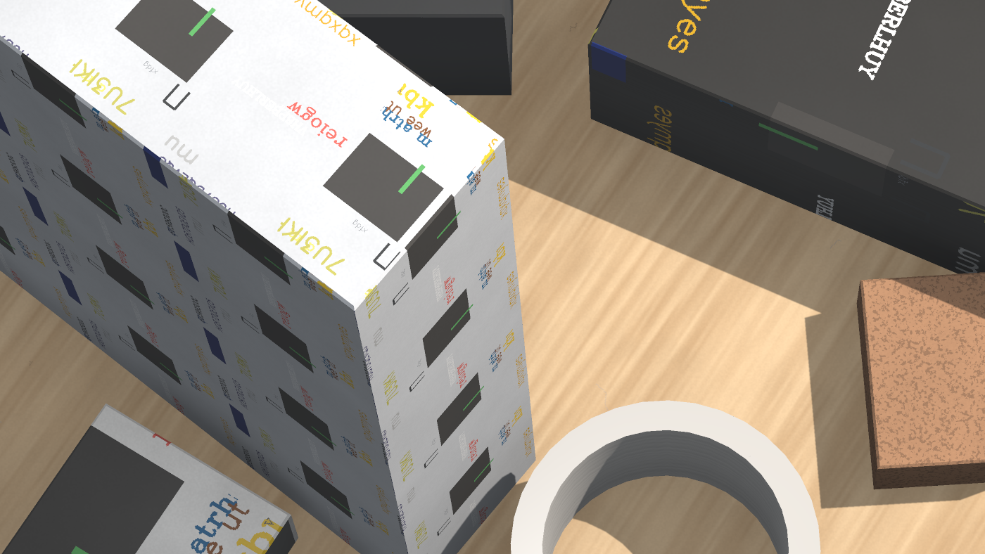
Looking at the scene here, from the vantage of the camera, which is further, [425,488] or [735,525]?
[735,525]

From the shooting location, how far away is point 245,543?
1.182 m

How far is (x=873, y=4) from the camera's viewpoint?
1.198 m

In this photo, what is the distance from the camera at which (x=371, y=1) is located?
1.203 m

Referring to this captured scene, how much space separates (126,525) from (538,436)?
0.138m

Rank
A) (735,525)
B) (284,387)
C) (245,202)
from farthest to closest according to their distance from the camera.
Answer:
(735,525), (284,387), (245,202)

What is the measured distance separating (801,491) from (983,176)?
0.378 ft

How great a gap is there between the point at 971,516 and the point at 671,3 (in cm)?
19.1

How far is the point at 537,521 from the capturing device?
1159 millimetres

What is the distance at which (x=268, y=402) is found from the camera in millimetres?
1112

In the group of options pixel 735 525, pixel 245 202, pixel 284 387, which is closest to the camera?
pixel 245 202

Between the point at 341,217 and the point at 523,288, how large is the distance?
0.951 ft

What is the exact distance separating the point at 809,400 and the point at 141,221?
27.9cm

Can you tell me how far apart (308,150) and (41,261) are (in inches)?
9.58

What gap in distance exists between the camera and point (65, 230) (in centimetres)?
111.5

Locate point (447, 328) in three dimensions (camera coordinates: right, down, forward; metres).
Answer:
(-0.012, 0.014, 1.026)

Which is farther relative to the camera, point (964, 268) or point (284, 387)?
point (964, 268)

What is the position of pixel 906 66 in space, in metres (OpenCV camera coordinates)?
(0.132, -0.067, 1.190)

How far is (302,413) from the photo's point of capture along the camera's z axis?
1.091 metres

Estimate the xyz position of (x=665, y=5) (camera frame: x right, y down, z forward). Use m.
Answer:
(0.055, -0.087, 1.201)

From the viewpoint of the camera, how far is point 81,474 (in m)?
1.192

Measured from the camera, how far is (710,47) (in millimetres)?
1195

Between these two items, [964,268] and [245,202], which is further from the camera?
[964,268]
